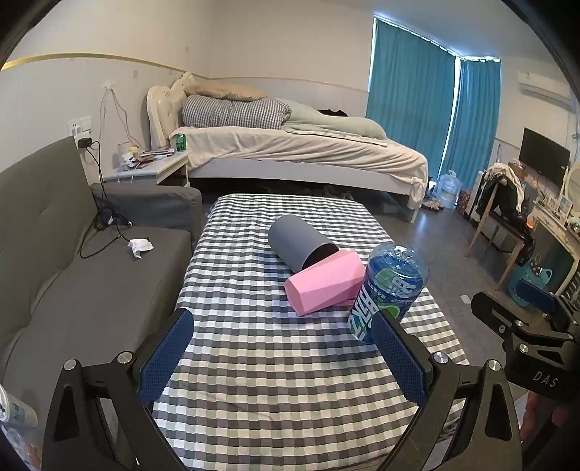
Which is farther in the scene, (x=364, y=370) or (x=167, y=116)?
(x=167, y=116)

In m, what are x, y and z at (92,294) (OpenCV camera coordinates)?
(-0.557, 0.137, 0.472)

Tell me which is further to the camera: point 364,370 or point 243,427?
point 364,370

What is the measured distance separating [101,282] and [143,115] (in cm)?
127.1

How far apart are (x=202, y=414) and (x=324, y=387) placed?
128 mm

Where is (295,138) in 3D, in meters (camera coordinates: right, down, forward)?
(0.093, -0.742, 1.377)

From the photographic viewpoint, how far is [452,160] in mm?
2645

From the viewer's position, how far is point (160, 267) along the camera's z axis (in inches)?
24.04

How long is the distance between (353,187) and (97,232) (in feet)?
6.09

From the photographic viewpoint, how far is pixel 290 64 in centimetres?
214.6

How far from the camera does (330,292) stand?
0.853 ft

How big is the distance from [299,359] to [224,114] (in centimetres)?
168.6

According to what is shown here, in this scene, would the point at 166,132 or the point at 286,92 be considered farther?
the point at 286,92

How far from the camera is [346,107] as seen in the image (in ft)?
8.14

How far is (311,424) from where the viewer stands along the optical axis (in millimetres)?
163

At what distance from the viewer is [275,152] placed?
141.7cm

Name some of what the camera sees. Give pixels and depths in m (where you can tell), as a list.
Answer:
- checked table (275, 380): 0.203 m
- pink faceted cup (324, 283): 0.260 m
- grey sofa (73, 275)
- grey cup (300, 242): 0.308 m
- green label (388, 290): 0.195 m

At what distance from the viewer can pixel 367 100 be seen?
241.1cm
